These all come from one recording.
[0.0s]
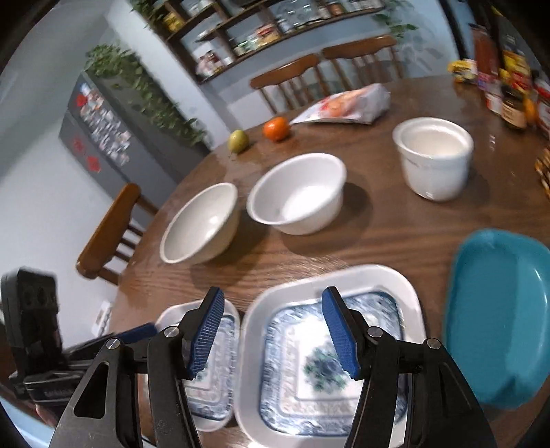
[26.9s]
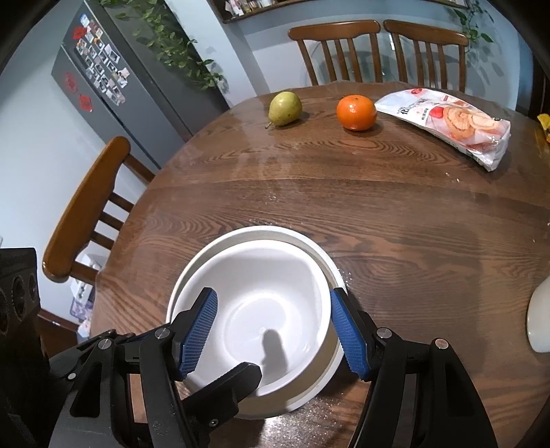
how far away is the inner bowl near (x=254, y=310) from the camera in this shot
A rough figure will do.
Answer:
0.16 meters
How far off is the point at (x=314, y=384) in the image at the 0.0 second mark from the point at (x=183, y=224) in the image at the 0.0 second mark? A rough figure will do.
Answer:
0.29 meters
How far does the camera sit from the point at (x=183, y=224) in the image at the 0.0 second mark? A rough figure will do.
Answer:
0.32 meters
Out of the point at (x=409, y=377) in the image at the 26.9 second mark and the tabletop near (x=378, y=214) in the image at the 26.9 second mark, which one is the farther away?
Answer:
the tabletop near (x=378, y=214) in the image at the 26.9 second mark
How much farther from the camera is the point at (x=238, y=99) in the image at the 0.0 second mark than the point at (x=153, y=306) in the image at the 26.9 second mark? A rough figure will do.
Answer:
1.00 meters
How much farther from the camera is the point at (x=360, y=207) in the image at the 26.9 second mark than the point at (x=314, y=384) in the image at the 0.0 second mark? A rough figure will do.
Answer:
0.07 meters
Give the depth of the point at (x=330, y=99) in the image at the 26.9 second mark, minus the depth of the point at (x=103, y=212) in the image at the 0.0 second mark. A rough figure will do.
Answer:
-1.05 meters
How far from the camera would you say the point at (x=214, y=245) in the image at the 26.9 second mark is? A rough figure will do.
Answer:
0.16 meters
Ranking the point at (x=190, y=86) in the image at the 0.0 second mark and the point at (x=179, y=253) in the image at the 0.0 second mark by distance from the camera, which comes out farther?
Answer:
the point at (x=190, y=86) in the image at the 0.0 second mark
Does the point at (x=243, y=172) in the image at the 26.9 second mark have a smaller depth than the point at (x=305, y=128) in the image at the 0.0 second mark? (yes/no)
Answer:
yes
